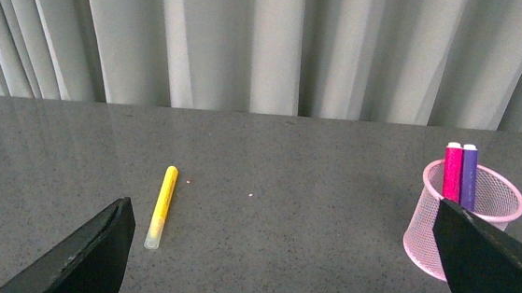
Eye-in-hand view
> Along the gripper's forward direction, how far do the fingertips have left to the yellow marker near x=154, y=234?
Something like 22.7 centimetres.
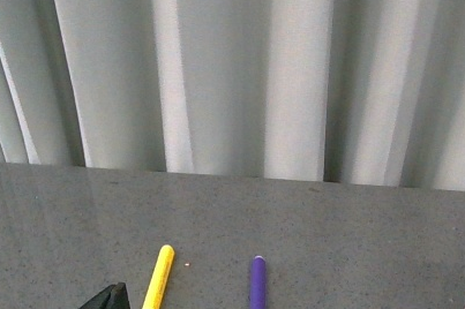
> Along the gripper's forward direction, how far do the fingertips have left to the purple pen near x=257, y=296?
Something like 26.8 centimetres.
